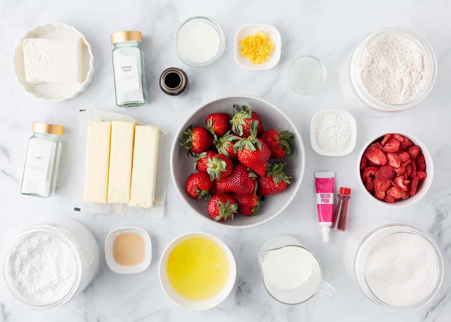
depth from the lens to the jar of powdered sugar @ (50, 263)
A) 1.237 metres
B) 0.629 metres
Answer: B
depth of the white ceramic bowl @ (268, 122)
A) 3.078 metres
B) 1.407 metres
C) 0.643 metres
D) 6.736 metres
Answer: C
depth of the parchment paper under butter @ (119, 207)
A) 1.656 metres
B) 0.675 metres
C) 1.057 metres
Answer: B
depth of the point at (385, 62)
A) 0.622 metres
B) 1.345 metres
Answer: A
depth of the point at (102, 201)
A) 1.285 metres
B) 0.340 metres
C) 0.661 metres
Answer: C
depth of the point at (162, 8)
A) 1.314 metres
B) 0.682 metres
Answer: B
